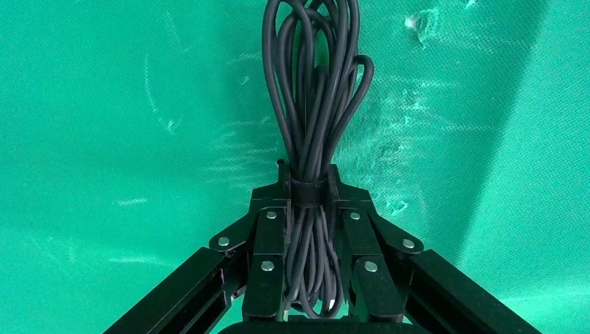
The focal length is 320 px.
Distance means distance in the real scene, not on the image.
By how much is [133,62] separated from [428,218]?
178 millimetres

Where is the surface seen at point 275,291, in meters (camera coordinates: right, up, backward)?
(-0.005, -0.033, -0.084)

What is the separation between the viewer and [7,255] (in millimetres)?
209

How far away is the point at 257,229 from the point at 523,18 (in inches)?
5.82

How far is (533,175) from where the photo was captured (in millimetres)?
166

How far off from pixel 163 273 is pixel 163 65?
0.428 ft

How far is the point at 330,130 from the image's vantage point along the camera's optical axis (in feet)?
0.486

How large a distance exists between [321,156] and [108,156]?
12.2 centimetres

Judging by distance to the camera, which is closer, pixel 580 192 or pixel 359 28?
pixel 359 28

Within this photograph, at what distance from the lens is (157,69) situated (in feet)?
0.527

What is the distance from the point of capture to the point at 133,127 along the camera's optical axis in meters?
0.172

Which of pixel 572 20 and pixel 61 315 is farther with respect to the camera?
pixel 61 315

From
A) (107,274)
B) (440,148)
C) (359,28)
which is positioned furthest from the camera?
(107,274)

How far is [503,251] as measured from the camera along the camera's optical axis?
7.20 inches

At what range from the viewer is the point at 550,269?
185 millimetres

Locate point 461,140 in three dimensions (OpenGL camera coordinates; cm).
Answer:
(8.5, 1.4, -16.3)

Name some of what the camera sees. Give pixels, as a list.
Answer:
- cable (309, 85)

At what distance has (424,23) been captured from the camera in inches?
5.74
